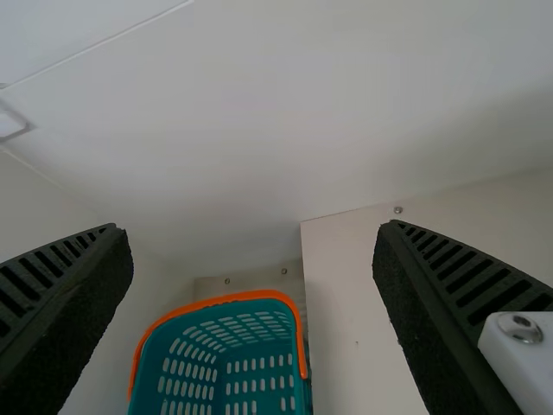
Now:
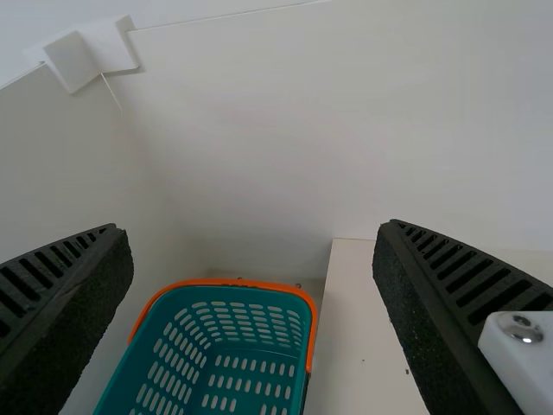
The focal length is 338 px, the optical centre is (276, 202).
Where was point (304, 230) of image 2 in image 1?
[269, 224]
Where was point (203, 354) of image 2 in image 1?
[212, 369]
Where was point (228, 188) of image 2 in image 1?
[179, 210]
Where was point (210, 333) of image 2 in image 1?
[211, 348]
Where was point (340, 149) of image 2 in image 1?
[273, 144]
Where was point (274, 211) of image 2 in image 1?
[233, 216]
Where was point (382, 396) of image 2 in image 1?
[381, 373]
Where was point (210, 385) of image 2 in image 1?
[228, 394]
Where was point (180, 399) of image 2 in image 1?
out of view
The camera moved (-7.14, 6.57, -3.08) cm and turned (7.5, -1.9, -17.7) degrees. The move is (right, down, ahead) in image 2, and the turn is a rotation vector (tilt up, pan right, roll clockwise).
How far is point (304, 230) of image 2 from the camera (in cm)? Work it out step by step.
Match in image 1: (269, 224)
Lens distortion: small
With the camera's turn undone = (269, 224) rotated by (-7.5, 1.9, 17.7) degrees = (267, 267)
Shift in x = 267 − 304 = -37 px
Pixels from centre = 267 − 276 = -9 px
Depth = (focal length × move right − pixels from centre × move ahead) / shift = (338 × (-7.14) − (-9) × (-3.08)) / (-37) = (-2413.32 − 27.72) / (-37) = -2441.04 / (-37) = 66.0 cm
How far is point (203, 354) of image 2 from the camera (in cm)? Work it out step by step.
Match in image 1: (212, 369)
Lens distortion: small
With the camera's turn undone = (212, 369) rotated by (-7.5, 1.9, 17.7) degrees = (161, 397)
Shift in y = 397 − 354 = 43 px
Pixels from centre = 397 − 202 = 195 px
Depth = (focal length × move down − pixels from centre × move ahead) / shift = (338 × 6.57 − 195 × (-3.08)) / 43 = (2220.66 − (-600.6)) / 43 = 2821.26 / 43 = 65.6 cm
